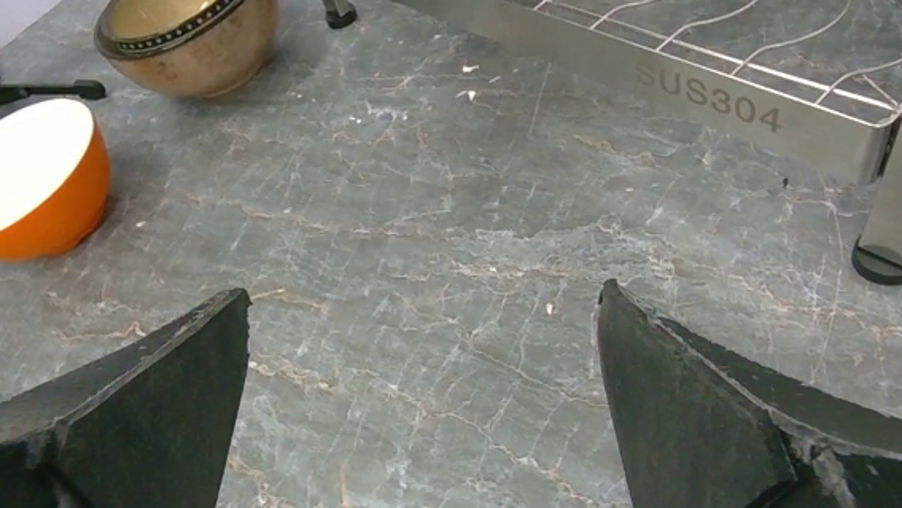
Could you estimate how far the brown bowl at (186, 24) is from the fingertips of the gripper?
13.7 inches
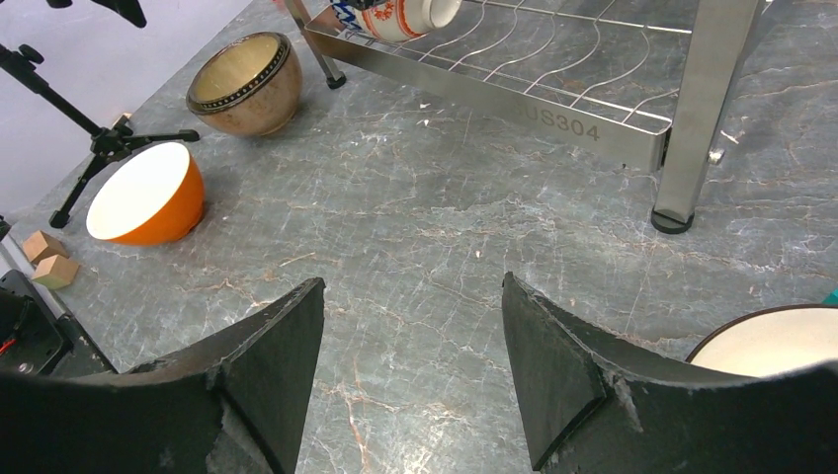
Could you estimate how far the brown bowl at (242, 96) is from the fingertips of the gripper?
13.9 inches
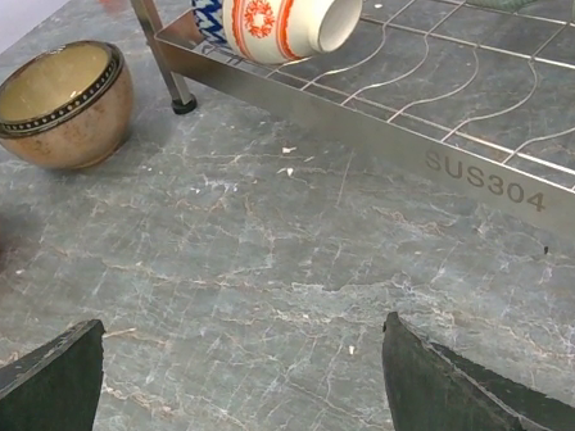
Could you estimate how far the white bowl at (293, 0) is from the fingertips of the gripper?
11.2 inches
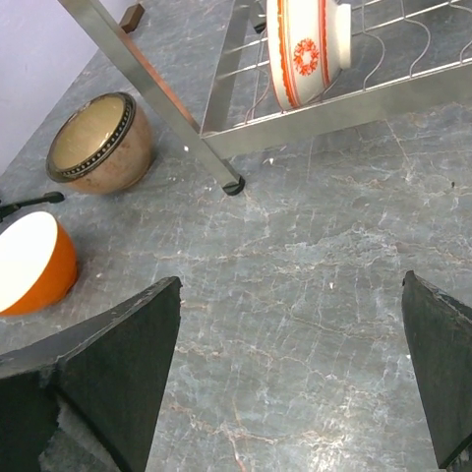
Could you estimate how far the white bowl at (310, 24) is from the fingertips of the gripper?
9.4 inches
